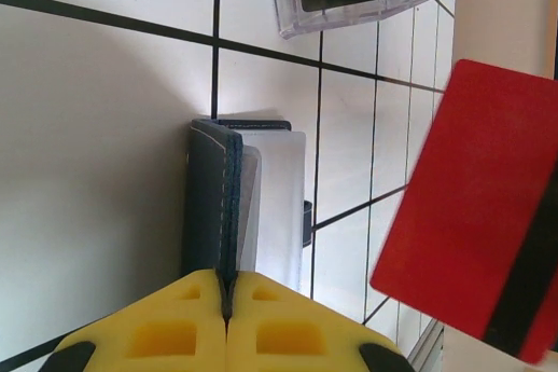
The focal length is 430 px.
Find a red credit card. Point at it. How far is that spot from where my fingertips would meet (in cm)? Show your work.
Where the fingertips would meet: at (227, 294), depth ≈ 9.4 cm
Red credit card: at (475, 252), depth ≈ 13.3 cm
Ahead = object depth - fingertip depth = 13.3 - 9.4 = 3.9 cm
Right of the fingertips ≈ 7.9 cm
Down from the fingertips ≈ 0.1 cm
Straight-line distance = sqrt(ahead^2 + right^2 + down^2) = sqrt(3.9^2 + 7.9^2 + 0.1^2) = 8.8 cm
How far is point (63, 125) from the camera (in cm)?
12.6
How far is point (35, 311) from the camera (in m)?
0.122
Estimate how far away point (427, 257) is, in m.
0.139
